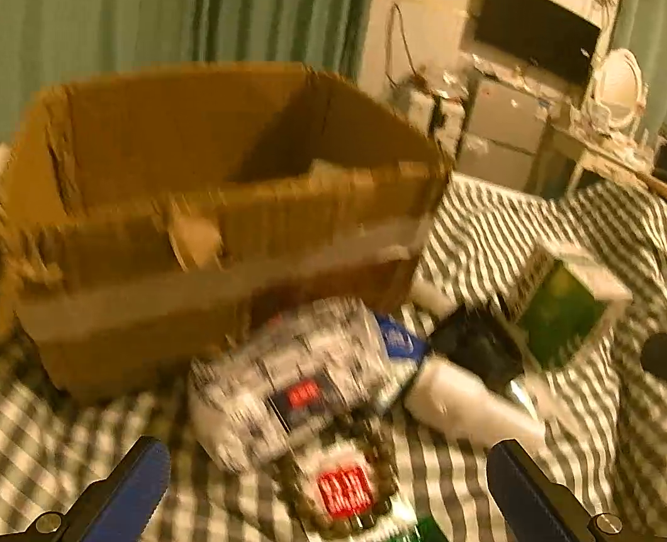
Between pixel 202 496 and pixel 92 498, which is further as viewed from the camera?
pixel 202 496

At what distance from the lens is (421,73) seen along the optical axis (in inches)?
67.06

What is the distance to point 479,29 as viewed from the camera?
5.542ft

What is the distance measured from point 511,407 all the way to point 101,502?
24.1cm

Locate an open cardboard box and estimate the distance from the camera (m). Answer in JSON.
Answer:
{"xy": [216, 215], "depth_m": 0.155}

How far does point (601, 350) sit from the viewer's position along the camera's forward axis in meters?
0.327

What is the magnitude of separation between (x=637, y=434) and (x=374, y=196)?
28.3 centimetres

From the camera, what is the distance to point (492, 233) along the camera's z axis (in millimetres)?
477

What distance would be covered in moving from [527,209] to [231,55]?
1969 millimetres

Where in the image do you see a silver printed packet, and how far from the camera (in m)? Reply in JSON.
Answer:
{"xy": [291, 384], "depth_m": 0.203}

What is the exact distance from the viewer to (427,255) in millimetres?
401

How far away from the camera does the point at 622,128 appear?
1.769 meters

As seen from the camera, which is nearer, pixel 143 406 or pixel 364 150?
pixel 143 406

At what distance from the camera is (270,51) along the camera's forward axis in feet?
6.243

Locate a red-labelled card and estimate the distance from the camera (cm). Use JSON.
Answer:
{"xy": [346, 489], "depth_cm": 19.4}

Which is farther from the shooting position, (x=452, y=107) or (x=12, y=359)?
(x=452, y=107)

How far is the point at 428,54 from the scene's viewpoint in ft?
6.003

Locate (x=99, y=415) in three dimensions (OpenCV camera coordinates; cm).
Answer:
(-15.0, 8.6, 20.2)

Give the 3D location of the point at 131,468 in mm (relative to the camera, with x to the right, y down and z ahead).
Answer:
(-49, 46, 76)

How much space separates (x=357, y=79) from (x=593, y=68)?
1383 mm
